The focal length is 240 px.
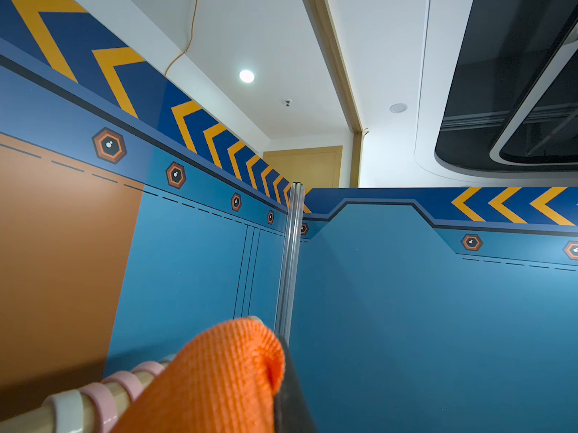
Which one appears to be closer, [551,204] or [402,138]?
[551,204]

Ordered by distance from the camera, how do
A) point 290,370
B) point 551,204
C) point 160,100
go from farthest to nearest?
point 551,204, point 160,100, point 290,370

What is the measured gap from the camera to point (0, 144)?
0.755 feet

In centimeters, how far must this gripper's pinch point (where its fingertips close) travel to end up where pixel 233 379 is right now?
3.3

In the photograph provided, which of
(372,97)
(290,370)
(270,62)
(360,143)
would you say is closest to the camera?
(290,370)

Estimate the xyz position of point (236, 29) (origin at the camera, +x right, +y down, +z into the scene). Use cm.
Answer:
(-35.4, -117.2, 158.3)

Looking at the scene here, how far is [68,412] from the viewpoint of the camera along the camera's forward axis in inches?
5.43

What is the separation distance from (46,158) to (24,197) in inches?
1.87

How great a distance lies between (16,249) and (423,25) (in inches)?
77.62

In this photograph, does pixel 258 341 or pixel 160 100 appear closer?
pixel 258 341

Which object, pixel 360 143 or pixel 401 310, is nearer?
pixel 401 310

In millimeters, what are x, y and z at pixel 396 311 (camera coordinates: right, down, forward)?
(312, 261, 743)

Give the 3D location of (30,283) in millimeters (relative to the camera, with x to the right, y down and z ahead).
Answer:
(-296, 72, 258)

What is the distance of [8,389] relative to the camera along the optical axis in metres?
0.25

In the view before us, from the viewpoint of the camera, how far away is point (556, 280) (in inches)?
24.47

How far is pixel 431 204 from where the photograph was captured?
0.76 m

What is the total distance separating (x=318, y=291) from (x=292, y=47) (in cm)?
158.1

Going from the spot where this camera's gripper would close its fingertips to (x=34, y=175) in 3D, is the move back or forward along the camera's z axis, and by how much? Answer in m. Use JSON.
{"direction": "forward", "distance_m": 0.160}

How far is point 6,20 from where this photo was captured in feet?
0.75

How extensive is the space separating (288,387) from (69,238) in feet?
1.17

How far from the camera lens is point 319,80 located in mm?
1950

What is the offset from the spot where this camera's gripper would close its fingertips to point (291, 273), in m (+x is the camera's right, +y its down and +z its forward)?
(0.012, 0.142, 0.779)

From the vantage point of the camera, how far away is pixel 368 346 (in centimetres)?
75.7

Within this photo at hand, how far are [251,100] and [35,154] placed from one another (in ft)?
7.47

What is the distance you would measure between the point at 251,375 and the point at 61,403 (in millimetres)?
163

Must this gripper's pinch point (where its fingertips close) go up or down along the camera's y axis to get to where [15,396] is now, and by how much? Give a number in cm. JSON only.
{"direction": "down", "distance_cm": 14.0}

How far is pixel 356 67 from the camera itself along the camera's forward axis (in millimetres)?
1832
